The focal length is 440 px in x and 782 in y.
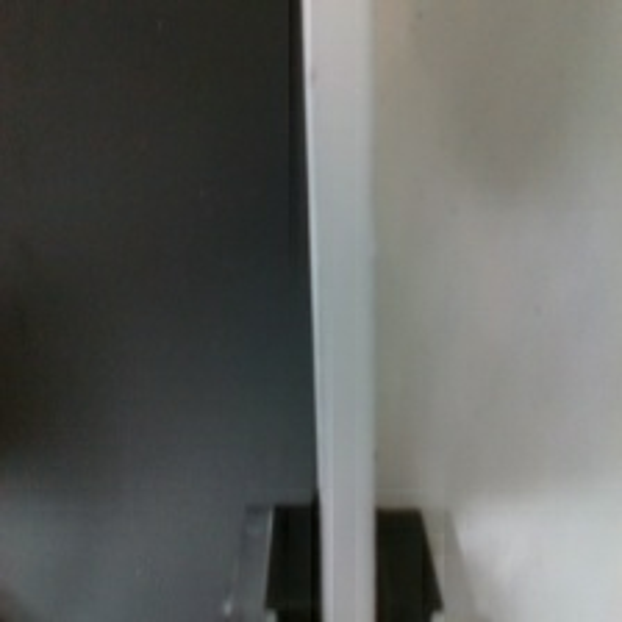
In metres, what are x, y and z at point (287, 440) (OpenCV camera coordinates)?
(-0.008, 0.022, 0.126)

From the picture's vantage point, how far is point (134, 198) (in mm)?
134

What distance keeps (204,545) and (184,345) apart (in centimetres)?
4.1

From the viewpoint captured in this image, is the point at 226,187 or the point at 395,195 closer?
the point at 395,195

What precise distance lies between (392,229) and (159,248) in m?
0.082

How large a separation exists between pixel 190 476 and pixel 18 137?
84 millimetres

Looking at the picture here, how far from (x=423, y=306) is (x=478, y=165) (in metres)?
0.017

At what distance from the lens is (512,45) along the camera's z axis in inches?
3.74

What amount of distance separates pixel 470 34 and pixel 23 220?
0.146 metres

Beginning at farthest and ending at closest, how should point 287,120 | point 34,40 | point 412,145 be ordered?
1. point 34,40
2. point 287,120
3. point 412,145

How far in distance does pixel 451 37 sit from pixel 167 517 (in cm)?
12.7

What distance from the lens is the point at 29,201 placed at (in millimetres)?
147

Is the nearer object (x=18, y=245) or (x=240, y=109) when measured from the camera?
(x=240, y=109)

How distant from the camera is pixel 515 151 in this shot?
3.77 inches

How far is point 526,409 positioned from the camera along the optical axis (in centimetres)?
8.0

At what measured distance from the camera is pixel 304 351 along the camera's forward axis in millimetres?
121

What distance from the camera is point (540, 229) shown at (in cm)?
9.8

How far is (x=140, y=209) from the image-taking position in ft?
0.440

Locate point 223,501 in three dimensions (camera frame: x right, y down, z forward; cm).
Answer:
(-3.0, 3.6, 14.4)

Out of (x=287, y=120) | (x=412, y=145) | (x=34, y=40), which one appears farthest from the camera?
(x=34, y=40)

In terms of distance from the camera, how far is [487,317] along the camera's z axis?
7.9 centimetres

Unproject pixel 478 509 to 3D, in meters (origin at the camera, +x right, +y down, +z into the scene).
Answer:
(0.032, 0.022, 0.086)

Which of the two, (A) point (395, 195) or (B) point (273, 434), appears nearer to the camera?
(A) point (395, 195)
